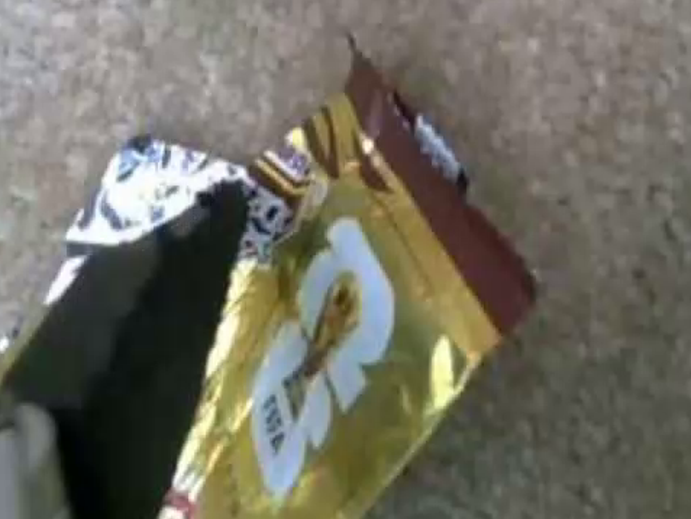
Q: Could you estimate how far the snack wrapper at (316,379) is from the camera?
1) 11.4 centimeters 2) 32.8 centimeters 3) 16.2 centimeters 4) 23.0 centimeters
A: 1) 11.4 centimeters
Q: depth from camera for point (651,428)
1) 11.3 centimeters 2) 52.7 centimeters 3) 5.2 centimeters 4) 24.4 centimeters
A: 1) 11.3 centimeters
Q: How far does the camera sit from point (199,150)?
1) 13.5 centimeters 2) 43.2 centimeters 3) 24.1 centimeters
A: 1) 13.5 centimeters
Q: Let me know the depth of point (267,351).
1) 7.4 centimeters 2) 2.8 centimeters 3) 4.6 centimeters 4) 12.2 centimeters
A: 4) 12.2 centimeters
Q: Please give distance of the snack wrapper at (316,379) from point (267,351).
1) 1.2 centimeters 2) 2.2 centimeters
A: 1) 1.2 centimeters
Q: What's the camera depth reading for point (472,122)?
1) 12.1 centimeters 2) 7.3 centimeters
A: 1) 12.1 centimeters
